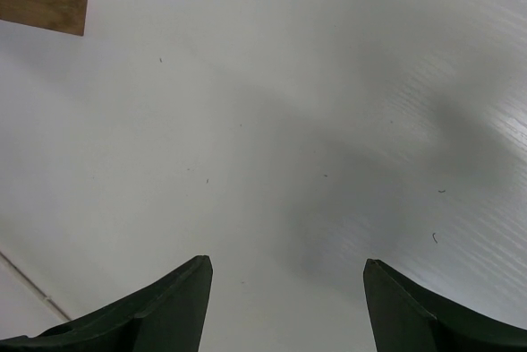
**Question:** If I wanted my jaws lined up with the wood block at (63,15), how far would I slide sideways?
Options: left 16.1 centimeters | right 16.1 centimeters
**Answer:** left 16.1 centimeters

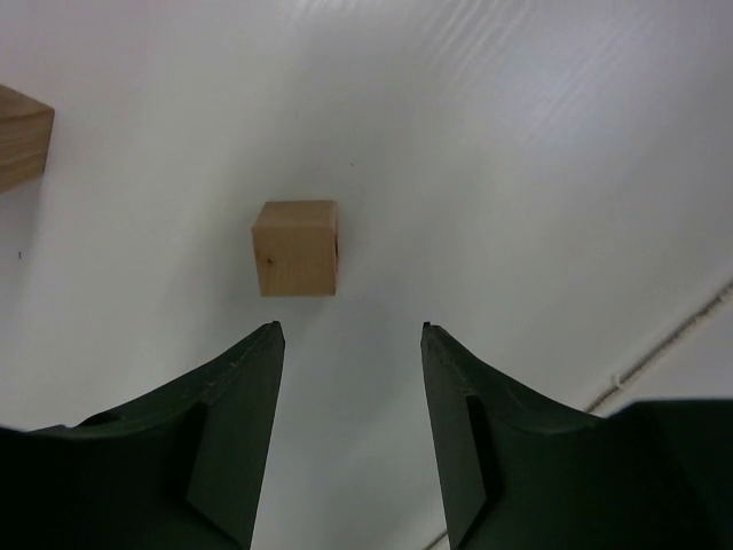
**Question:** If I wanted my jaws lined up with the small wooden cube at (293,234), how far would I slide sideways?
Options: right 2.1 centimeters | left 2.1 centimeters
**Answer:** left 2.1 centimeters

